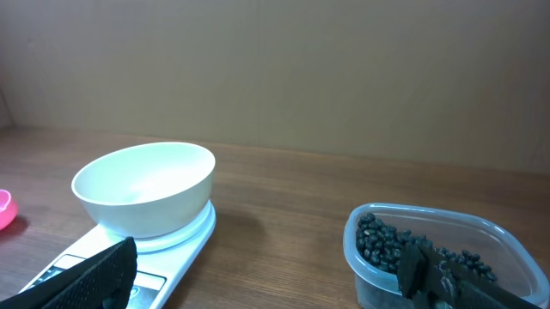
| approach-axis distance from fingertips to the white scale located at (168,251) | 17cm |
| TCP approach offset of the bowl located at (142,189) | 27cm |
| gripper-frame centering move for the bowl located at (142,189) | 19cm to the left and 14cm down |
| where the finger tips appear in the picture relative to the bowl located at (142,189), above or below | below |
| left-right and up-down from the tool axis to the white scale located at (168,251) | 12cm to the left and 17cm down |
